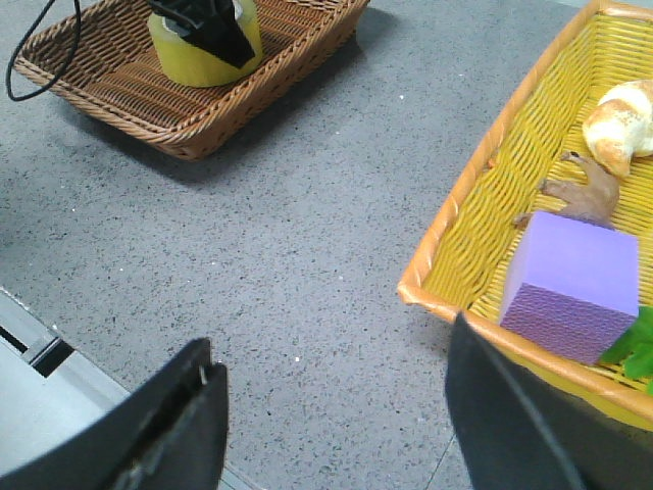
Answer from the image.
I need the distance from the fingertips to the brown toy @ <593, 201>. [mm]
314 mm
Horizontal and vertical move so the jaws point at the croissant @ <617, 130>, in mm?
right by 227 mm, up by 7 mm
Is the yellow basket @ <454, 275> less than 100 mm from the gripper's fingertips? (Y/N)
N
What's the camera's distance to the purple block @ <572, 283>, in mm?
280 mm
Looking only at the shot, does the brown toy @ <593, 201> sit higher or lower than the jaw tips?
higher
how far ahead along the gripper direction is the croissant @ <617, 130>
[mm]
307 mm
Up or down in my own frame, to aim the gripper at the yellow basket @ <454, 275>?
down
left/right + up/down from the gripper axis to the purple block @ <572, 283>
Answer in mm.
right by 134 mm, down by 53 mm
